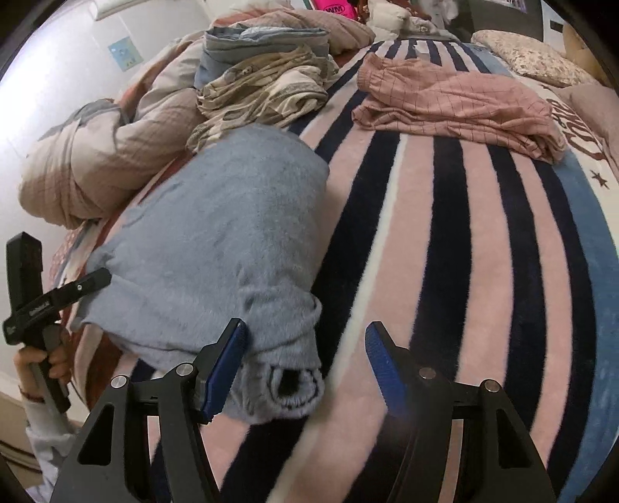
What distance separates the surface at (288, 68) from the camera (centimeters)? Round it. Just the number. -> 32
Please verify whether the lens is less than 20 centimeters from the surface at (396, 388). Write 1 for yes and 0 for no. -> 1
At which pixel can you see a beige patterned garment, and how far away, in centimeters? -> (263, 89), 35 centimeters
